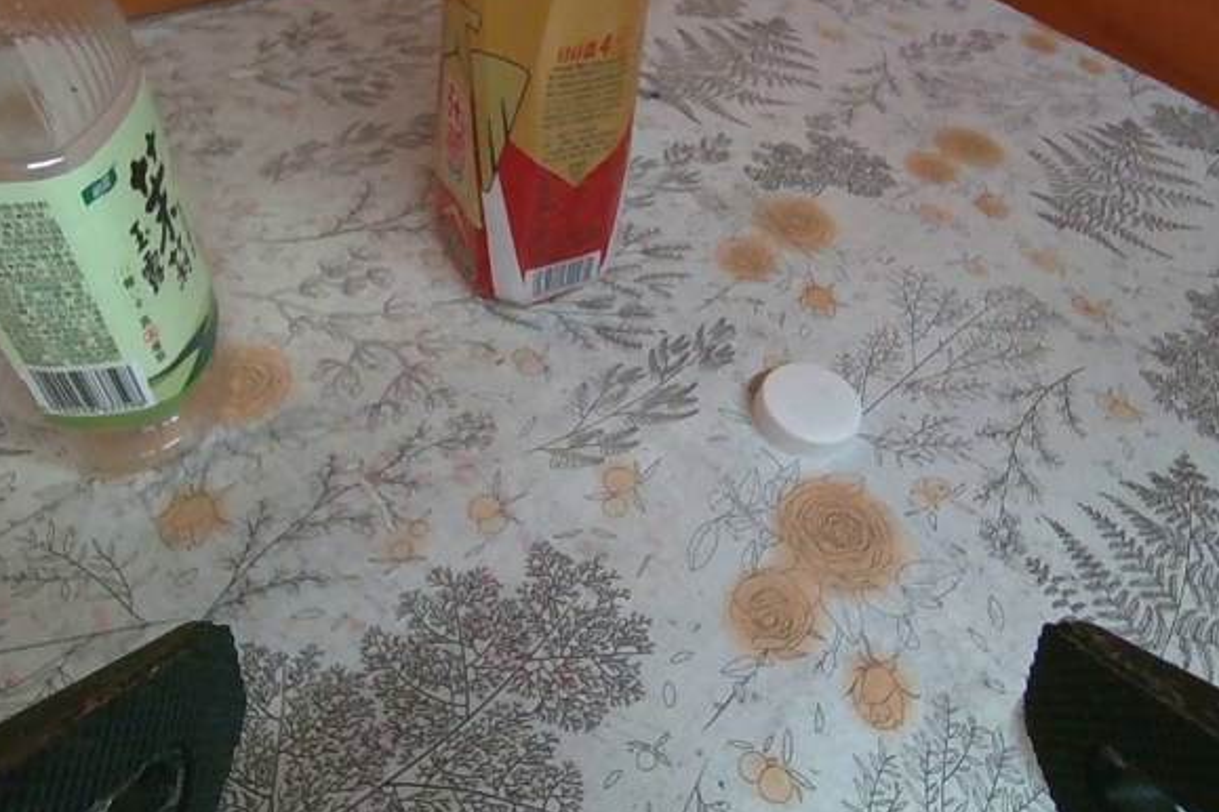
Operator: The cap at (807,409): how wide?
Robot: Side to side, the width of the cap at (807,409) is about 41 millimetres.
